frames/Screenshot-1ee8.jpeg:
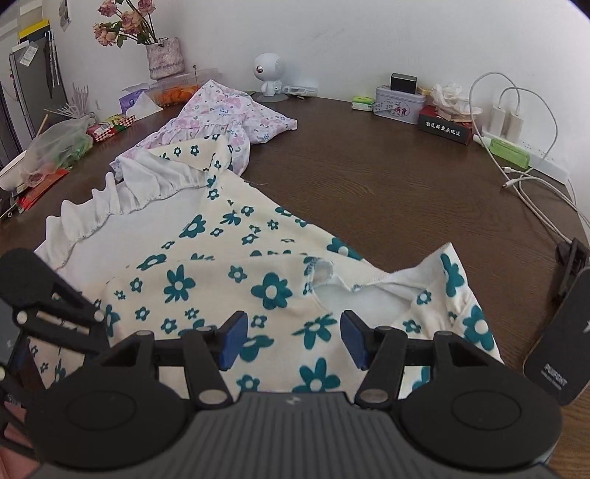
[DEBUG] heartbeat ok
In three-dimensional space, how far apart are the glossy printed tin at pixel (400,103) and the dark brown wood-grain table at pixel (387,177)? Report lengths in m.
Roughly 0.262 m.
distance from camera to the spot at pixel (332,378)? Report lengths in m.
Roughly 0.158 m.
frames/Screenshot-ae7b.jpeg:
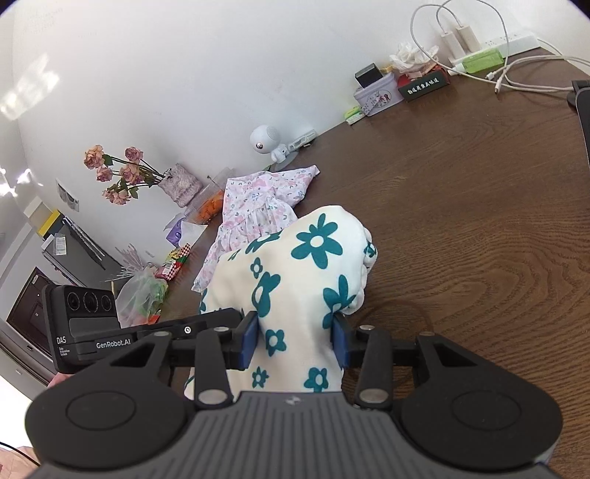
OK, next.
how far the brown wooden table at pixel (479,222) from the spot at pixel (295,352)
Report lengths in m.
Roughly 0.197 m.
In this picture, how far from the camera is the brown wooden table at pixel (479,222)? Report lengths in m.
Roughly 0.204 m.
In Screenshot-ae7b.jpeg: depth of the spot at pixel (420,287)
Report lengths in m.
Roughly 0.211 m.
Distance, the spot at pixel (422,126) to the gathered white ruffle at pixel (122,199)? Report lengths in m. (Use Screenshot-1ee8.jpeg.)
Roughly 0.534 m.
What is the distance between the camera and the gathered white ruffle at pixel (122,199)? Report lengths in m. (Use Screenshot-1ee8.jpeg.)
Roughly 0.320 m.
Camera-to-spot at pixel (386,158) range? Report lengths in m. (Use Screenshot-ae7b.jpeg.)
Roughly 0.386 m.
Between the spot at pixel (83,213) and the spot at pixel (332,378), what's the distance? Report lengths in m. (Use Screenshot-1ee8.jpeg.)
Roughly 0.377 m.
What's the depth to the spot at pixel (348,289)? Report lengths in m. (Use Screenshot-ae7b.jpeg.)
Roughly 0.128 m.
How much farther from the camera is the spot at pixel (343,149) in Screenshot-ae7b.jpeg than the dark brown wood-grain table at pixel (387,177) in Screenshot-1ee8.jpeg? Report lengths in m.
0.189 m.
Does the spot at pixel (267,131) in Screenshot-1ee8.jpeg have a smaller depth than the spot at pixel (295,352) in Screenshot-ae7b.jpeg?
No.
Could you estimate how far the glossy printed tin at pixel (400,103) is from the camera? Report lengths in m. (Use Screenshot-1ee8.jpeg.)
Roughly 0.476 m.
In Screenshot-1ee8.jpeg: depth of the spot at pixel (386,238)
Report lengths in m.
Roughly 0.260 m.
